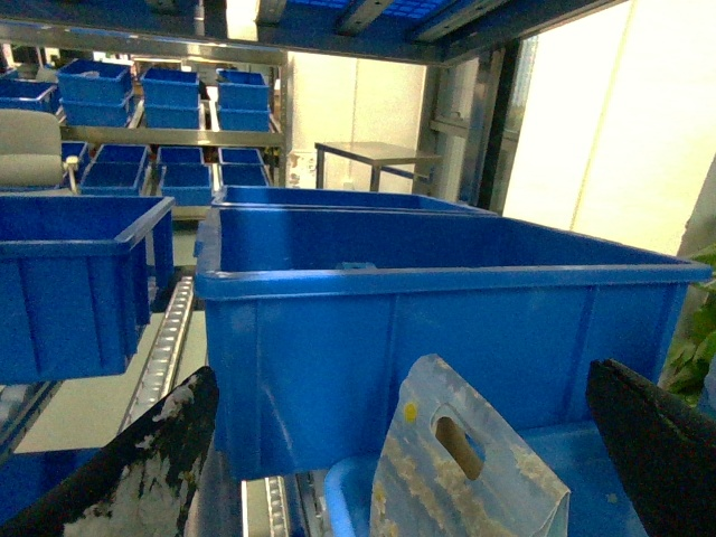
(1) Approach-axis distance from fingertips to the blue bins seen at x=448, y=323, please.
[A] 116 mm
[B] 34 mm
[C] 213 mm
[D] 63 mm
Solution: [C]
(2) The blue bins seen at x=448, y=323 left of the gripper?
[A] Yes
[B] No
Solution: [B]
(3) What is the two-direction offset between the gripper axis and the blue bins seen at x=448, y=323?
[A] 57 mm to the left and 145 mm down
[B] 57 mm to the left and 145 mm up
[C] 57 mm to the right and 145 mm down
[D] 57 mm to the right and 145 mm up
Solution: [C]
